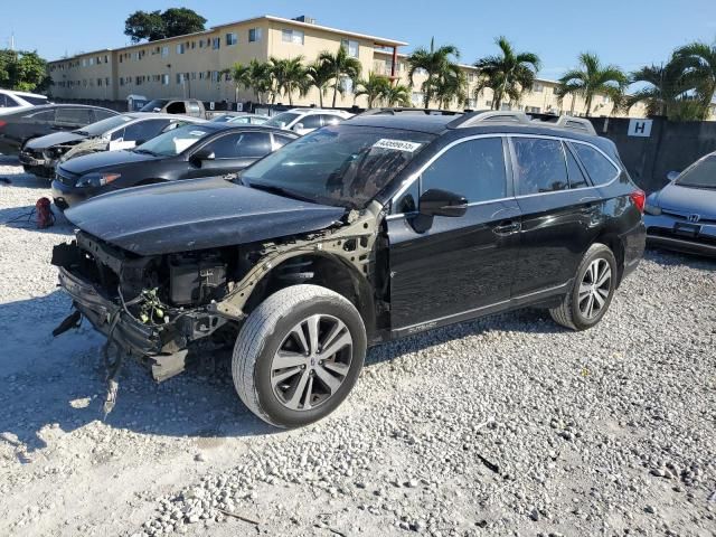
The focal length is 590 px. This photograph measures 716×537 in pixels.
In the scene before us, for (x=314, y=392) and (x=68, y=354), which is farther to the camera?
(x=68, y=354)

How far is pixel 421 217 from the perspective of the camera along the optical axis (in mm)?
3748

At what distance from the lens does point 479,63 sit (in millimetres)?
29812

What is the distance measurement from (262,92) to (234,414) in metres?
40.7

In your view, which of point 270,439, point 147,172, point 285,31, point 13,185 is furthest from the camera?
point 285,31

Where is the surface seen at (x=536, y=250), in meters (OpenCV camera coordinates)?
(1.38, -0.14, 4.52)

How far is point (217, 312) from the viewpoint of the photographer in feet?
10.2

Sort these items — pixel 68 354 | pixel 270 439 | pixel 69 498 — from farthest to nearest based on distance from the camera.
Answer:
pixel 68 354 → pixel 270 439 → pixel 69 498

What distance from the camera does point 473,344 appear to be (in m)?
4.93

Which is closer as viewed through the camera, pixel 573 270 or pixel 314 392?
pixel 314 392

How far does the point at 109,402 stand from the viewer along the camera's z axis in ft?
10.3

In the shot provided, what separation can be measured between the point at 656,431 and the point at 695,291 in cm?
389

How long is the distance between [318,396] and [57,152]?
9.87 m

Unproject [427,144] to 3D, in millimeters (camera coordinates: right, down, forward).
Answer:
(475, -839, 3977)

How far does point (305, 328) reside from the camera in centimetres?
333

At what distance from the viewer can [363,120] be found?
4.81 meters

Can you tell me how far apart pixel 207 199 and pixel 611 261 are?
365 cm

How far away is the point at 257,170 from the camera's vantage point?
466 centimetres

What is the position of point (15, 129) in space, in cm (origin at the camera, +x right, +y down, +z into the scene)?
(-781, -317, 1334)

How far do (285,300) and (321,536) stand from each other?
1218mm

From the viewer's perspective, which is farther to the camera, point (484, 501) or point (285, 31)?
point (285, 31)

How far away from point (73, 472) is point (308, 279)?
163cm

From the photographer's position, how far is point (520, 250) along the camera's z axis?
4375 mm
